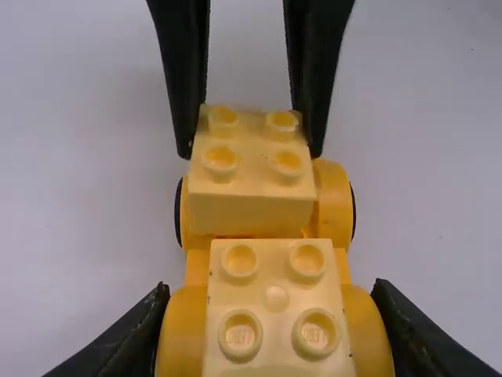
<question>Tell me the horizontal and vertical moves to align the end effector with the yellow block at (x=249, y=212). [cm] A rough figure will do.</question>
<answer>0 centimetres left, then 3 centimetres up</answer>
